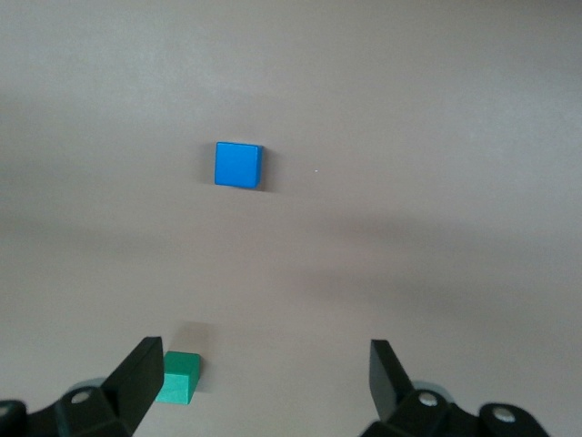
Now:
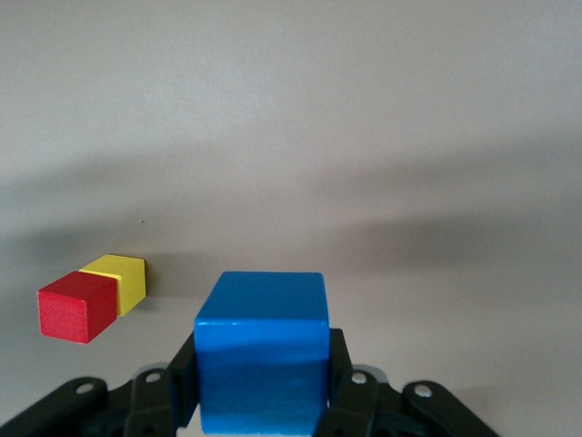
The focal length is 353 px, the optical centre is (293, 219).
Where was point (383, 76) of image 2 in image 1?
[174, 61]
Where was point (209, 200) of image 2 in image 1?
[16, 110]
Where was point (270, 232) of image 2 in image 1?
[62, 153]
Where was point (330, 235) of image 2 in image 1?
[110, 170]
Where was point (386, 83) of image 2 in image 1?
[176, 67]
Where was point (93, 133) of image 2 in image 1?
out of view
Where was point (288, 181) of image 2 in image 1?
[86, 116]
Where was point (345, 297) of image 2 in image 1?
[111, 224]
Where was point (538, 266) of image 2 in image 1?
[257, 240]
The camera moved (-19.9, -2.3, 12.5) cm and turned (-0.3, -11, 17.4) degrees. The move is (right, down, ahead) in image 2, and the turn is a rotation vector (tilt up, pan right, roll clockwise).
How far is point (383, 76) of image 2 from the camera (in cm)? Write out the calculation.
Same point in image 1: (174, 61)
Lens distortion: small
With the camera's turn undone = (174, 61) rotated by (0.3, 11, -17.4) degrees = (206, 98)
Parallax in x = 206 − 383 = -177 px
Pixels from centre = 206 − 293 = -87 px
Depth = (focal length × move right − pixels from centre × move ahead) ÷ parallax = (353 × (-19.9) − (-87) × 12.5) ÷ (-177) = (-7024.7 − (-1087.5)) ÷ (-177) = -5937.2 ÷ (-177) = 33.5 cm
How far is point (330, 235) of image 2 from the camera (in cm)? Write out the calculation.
Same point in image 1: (110, 170)
Lens distortion: small
With the camera's turn undone = (110, 170) rotated by (0.3, 11, -17.4) degrees = (182, 215)
Parallax in x = 182 − 330 = -148 px
Pixels from centre = 182 − 293 = -111 px
Depth = (focal length × move right − pixels from centre × move ahead) ÷ parallax = (353 × (-19.9) − (-111) × 12.5) ÷ (-148) = (-7024.7 − (-1387.5)) ÷ (-148) = -5637.2 ÷ (-148) = 38.1 cm
